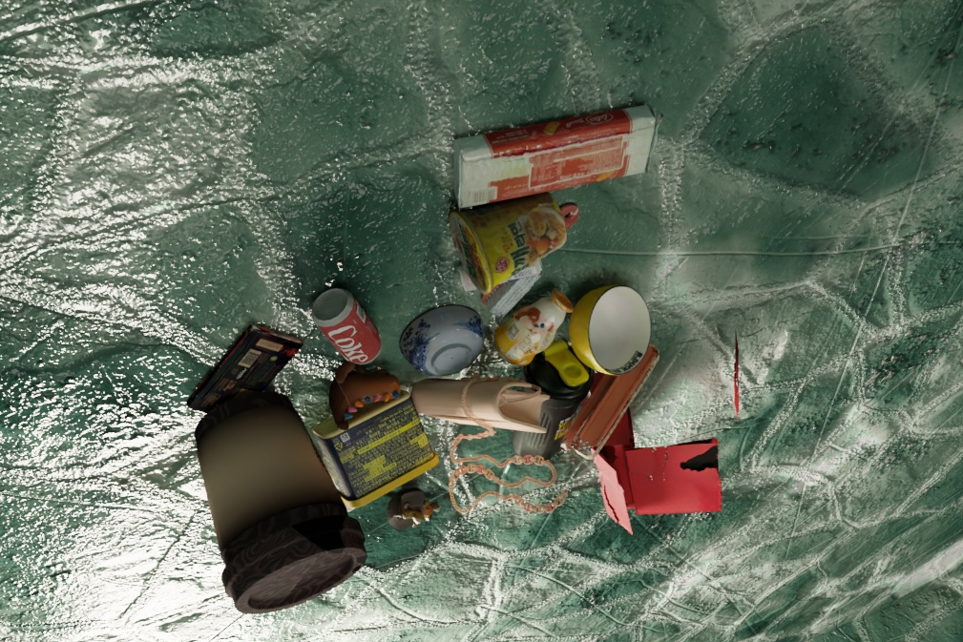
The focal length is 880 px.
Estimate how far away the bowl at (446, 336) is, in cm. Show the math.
Edge pixels: (399, 339), (484, 339)
True span ~ 10.9 cm
Span in pixels = 484 - 399 = 85 px
Depth = focal length * true span / span in pixels = 880 * 10.9 / 85 = 112.8 cm
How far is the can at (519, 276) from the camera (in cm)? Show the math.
Edge pixels: (459, 277), (539, 273)
True span ~ 9.5 cm
Span in pixels = sqrt((539 - 459)**2 + (277 - 273)**2) = 80 px
Depth = focal length * true span / span in pixels = 880 * 9.5 / 80 = 104.5 cm
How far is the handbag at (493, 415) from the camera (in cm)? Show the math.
Edge pixels: (411, 395), (548, 395)
True span ~ 17.6 cm
Span in pixels = 548 - 411 = 137 px
Depth = focal length * true span / span in pixels = 880 * 17.6 / 137 = 113.1 cm
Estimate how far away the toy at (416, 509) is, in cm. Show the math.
Edge pixels: (388, 522), (436, 501)
True span ~ 8.2 cm
Span in pixels = sqrt((436 - 388)**2 + (522 - 501)**2) = 52 px
Depth = focal length * true span / span in pixels = 880 * 8.2 / 52 = 138.8 cm
